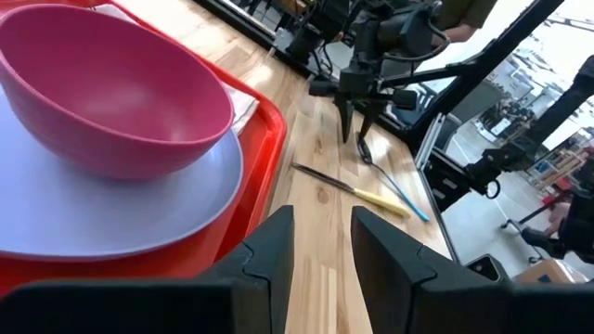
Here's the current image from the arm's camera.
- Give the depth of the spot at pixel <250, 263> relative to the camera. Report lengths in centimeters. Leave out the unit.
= 6.5
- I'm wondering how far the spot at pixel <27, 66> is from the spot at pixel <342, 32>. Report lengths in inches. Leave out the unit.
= 24.2
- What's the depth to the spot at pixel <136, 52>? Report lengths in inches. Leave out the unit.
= 10.7
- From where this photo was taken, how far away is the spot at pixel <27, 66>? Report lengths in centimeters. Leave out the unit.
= 20.6
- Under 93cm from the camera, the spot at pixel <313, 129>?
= yes
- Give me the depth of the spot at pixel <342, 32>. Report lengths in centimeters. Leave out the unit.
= 69.1
